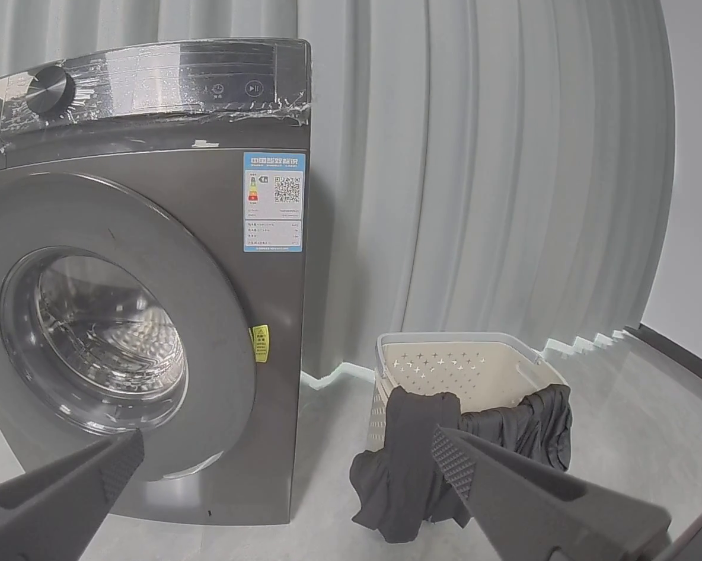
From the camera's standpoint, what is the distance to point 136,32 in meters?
0.55

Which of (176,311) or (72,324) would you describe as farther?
(72,324)

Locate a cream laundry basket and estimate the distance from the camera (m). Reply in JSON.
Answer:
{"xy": [453, 367], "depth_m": 0.782}

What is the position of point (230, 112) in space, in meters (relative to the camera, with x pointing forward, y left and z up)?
(0.271, 0.115, 0.172)

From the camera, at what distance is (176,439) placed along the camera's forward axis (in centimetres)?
36.1

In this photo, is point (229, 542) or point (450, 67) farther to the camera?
point (450, 67)

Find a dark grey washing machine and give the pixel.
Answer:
[121,280]

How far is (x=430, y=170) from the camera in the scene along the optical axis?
0.99m

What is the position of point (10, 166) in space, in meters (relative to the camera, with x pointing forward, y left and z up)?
(0.211, 0.394, 0.142)

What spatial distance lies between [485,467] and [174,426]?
0.43m

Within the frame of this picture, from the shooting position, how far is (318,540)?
1.744 feet

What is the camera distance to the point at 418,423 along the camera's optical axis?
477 millimetres

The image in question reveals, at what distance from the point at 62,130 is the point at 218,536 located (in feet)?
2.50

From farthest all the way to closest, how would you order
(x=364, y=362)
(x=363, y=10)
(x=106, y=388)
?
1. (x=364, y=362)
2. (x=363, y=10)
3. (x=106, y=388)

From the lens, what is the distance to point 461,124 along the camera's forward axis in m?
0.91

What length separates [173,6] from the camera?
573mm

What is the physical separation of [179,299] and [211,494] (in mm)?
414

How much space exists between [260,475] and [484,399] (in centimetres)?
62.4

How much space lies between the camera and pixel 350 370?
1.15 meters
